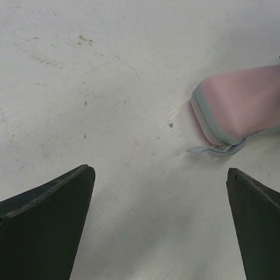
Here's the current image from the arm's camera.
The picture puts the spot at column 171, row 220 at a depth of 22.3 cm.
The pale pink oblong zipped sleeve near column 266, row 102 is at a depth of 23.0 cm.
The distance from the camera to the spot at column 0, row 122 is 22.4 cm.
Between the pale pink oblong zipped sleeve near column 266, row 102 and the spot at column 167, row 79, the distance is 10.8 cm.
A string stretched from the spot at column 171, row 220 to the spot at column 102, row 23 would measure 22.3 cm.
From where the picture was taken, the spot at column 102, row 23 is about 28.8 cm away.
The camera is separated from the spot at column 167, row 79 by 28.0 cm.
